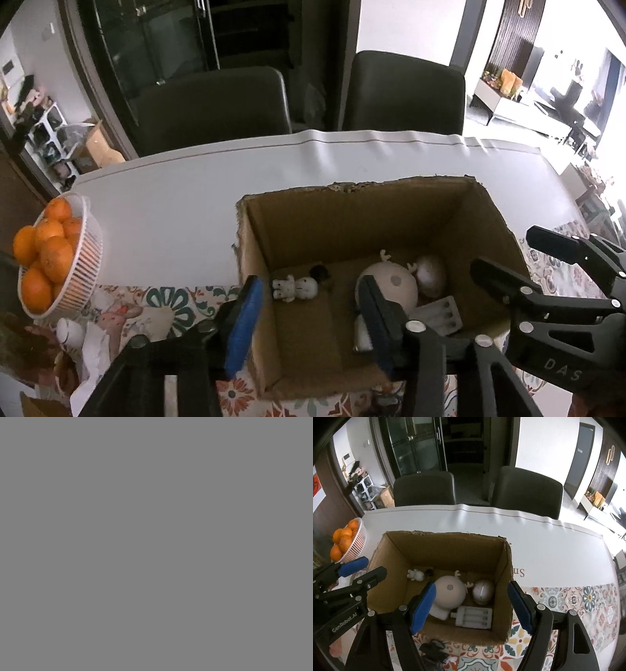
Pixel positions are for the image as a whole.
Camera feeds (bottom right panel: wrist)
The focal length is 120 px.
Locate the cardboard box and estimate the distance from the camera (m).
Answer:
(506, 565), 0.172 m

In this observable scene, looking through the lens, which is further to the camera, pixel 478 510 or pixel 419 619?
pixel 478 510

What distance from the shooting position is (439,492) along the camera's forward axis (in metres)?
0.465

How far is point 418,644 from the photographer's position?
20.8cm

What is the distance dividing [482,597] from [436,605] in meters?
0.098

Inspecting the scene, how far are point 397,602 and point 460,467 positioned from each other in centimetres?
303.1

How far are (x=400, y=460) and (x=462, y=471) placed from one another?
59.57 inches

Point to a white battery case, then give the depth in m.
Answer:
[474, 617], 0.226 m

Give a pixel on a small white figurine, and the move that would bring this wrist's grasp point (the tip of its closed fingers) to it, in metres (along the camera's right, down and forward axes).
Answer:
(415, 574), offset (-0.140, 0.022, 0.147)

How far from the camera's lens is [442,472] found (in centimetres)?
42.6

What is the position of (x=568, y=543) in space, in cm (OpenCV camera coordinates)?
(36.9, -3.1, 34.8)

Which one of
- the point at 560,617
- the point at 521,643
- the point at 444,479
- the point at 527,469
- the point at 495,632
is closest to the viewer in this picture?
the point at 560,617

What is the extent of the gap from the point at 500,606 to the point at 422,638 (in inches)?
8.24

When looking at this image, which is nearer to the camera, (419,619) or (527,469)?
(419,619)

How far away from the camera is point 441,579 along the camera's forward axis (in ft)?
0.767

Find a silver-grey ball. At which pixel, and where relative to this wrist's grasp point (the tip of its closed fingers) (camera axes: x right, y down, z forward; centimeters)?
[482,591], offset (2.3, 4.8, 11.5)

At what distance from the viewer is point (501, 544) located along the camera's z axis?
0.600 ft

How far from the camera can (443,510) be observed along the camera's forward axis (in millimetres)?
445

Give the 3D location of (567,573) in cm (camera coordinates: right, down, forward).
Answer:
(30.7, 7.0, 28.9)

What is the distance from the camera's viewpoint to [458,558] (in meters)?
0.238

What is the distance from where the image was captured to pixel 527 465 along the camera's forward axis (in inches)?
33.28
